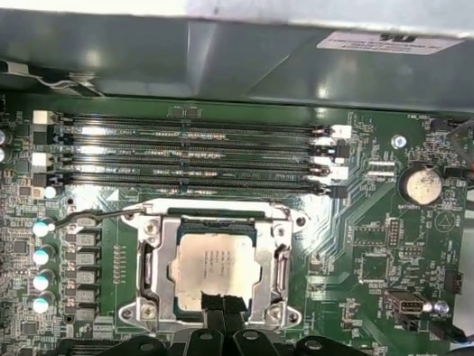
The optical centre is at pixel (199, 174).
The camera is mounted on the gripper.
[request] Relative to the camera, where is the cpu? Axes are x forward, y left, z up; units are inches.
[reply] (7.6, -0.3, -1.9)
[request] Find the open metal-framed socket in the camera frame (x forward, y left, z up) and report its coordinates in inches.
[reply] (7.6, 1.1, -2.0)
[request] Roughly where is the coin battery relative to the camera, in inches? Use x forward, y left, z up for the axes and give x, y, z.
[reply] (7.7, -4.8, -0.2)
